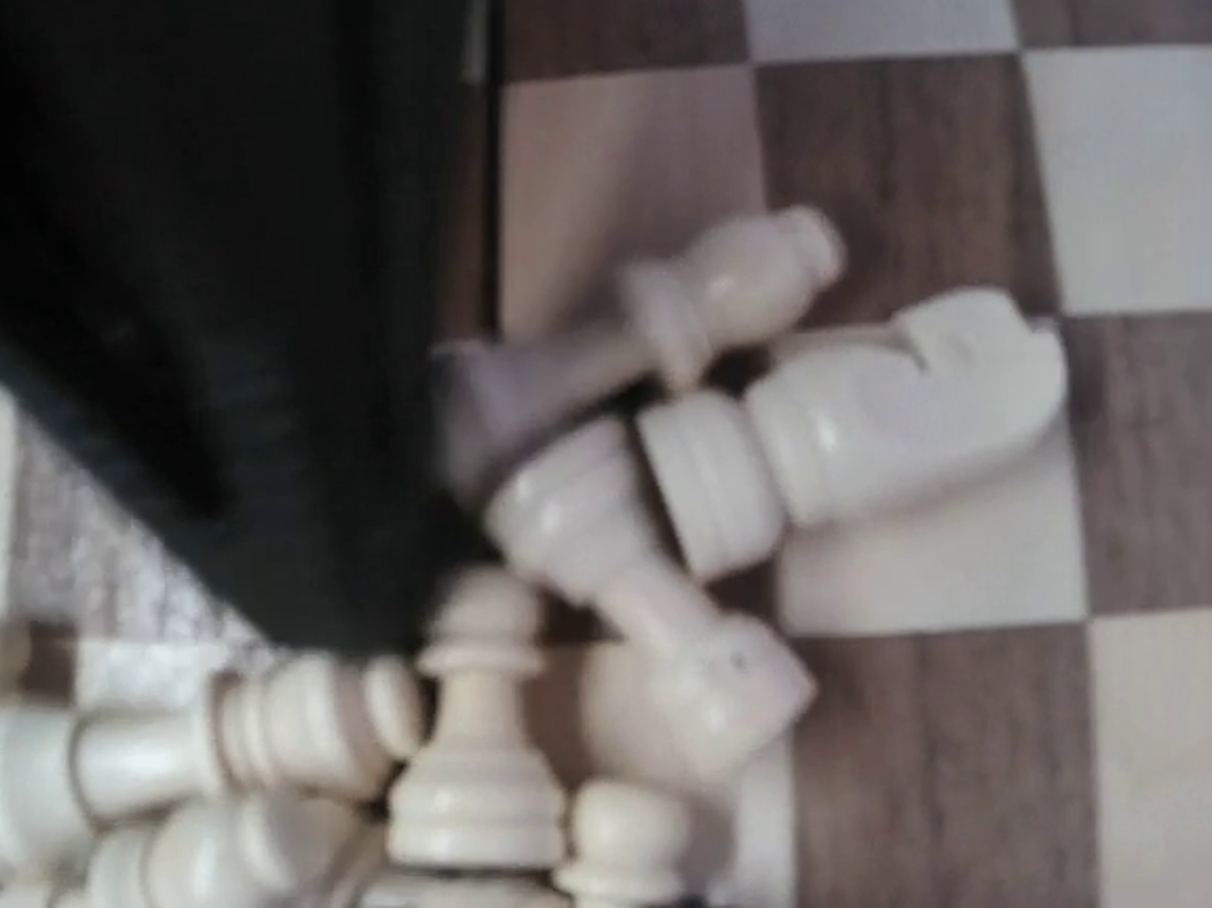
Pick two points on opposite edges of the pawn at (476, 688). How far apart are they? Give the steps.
True span ≈ 2.6 cm
Opposite edges: (476, 571), (476, 866)
Apparent span = 866 − 571 = 295 px
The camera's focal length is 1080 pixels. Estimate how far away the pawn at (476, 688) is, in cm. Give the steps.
Distance = focal length × true span ÷ apparent span = 1080 × 2.6 ÷ 295 = 9.5 cm
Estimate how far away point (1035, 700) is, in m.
0.10
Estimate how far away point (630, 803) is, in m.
0.09
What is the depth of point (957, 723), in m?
0.10
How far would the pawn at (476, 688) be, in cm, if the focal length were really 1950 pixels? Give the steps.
Distance = focal length × true span ÷ apparent span = 1950 × 2.6 ÷ 295 = 17.2 cm
